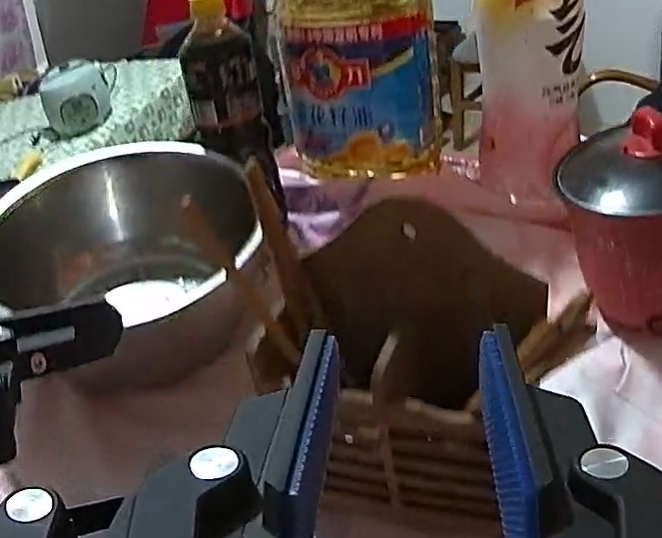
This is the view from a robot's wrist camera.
How far off is pixel 301,51 from whoever took this picture in cm?
=> 59.3
Looking from the camera, how much further away is pixel 644,166 than pixel 329,257 in cm?
=> 6.4
Estimate the camera's range to pixel 519,415. In cm, please.
=> 9.1
